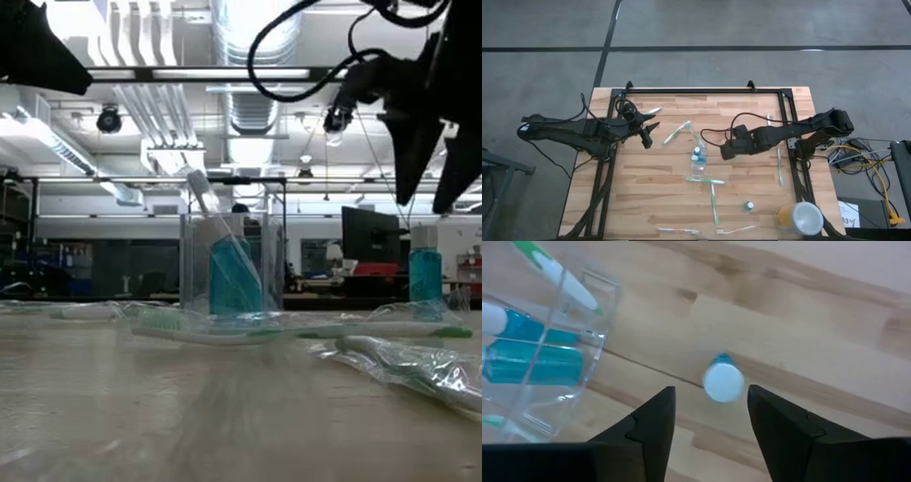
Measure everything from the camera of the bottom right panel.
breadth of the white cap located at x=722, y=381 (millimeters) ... 23
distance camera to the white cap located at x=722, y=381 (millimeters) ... 125
